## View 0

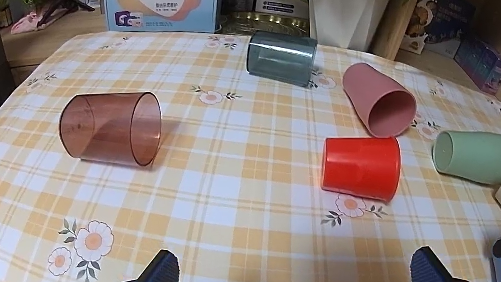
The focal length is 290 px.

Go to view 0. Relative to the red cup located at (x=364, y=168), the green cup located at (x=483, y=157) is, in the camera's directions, 17.4 centimeters to the right, 1.3 centimeters up and 5.3 centimeters forward.
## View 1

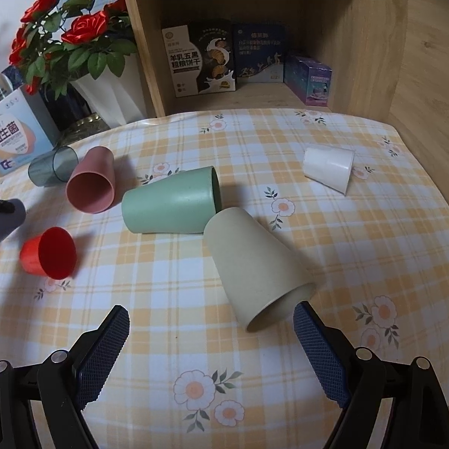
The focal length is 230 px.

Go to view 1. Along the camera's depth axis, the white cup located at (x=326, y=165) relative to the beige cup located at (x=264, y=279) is farther.
